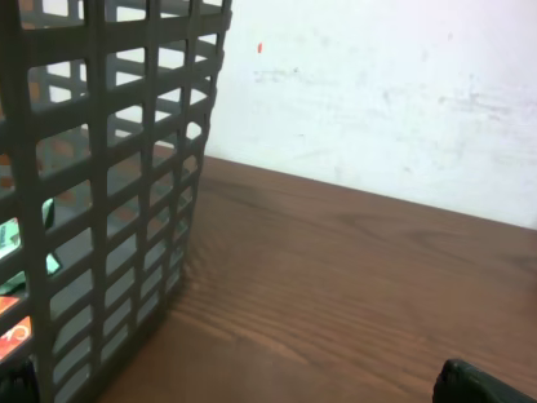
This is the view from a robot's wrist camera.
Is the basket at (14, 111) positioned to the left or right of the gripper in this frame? left
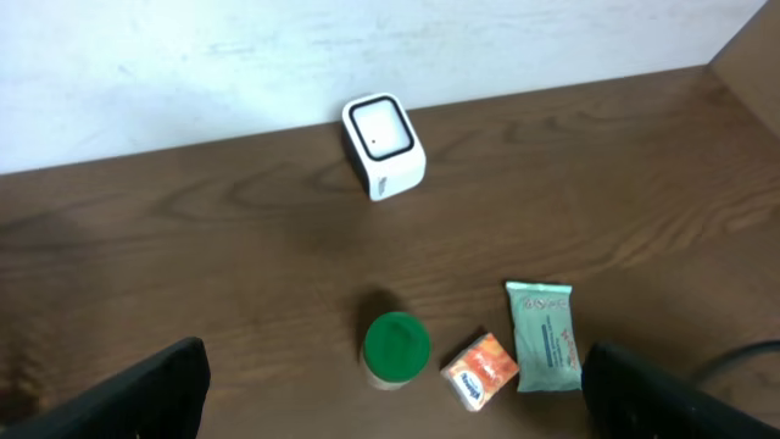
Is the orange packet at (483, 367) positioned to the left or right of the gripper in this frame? right
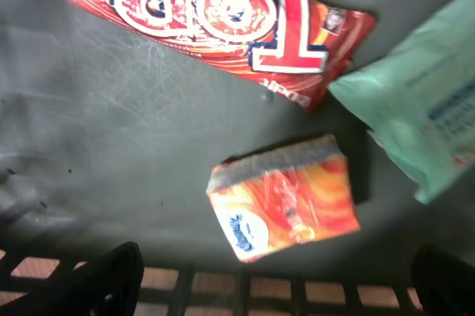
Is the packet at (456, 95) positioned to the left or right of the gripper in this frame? right
